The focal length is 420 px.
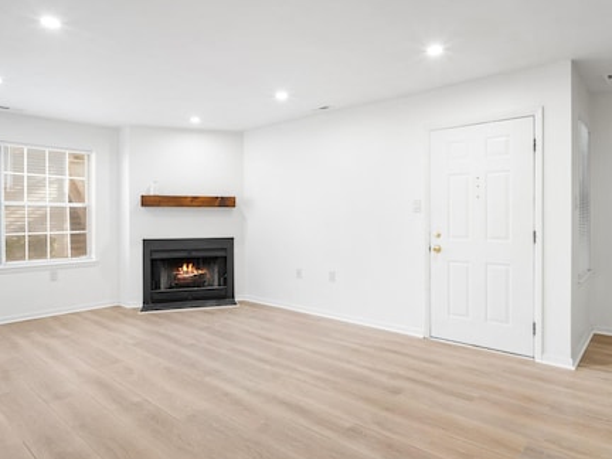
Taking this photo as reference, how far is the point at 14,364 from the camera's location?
3679 millimetres

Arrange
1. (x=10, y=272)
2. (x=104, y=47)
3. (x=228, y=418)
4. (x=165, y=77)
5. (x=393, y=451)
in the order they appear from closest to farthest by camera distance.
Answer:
(x=393, y=451) < (x=228, y=418) < (x=104, y=47) < (x=165, y=77) < (x=10, y=272)

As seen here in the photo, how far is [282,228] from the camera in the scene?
581 centimetres

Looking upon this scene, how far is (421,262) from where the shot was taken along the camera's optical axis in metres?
4.31

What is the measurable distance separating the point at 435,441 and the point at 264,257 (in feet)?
13.3

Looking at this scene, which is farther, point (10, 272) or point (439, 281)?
point (10, 272)

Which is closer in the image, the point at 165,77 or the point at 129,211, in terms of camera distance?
the point at 165,77

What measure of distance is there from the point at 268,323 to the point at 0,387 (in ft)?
8.36

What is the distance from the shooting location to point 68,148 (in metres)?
5.67

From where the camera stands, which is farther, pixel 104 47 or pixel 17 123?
pixel 17 123

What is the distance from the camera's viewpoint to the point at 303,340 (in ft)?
14.0

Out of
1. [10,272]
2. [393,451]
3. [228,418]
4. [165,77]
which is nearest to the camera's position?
[393,451]

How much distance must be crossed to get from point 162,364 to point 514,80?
396 cm

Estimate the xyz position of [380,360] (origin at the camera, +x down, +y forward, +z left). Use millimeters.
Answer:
(1149, 3641, -655)

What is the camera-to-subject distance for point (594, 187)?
4.33 m

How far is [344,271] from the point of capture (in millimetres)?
5046

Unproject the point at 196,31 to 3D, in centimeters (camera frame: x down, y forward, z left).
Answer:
(-139, 296, 77)

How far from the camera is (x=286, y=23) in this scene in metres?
2.81

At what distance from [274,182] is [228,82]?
201cm

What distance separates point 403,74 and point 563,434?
2998 mm

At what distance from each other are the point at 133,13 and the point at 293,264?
11.9 ft

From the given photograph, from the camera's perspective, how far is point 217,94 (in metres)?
4.42

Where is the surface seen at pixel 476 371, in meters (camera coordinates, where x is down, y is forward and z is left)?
(1.15, 3.33, -1.38)
